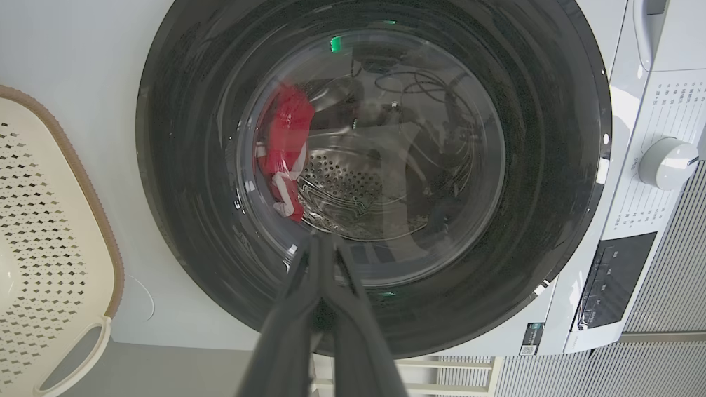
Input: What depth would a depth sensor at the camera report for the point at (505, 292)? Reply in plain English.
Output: Roughly 38.4 centimetres.
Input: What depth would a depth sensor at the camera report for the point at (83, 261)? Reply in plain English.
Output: Roughly 39.3 centimetres.
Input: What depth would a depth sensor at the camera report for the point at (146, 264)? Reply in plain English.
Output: Roughly 45.5 centimetres.
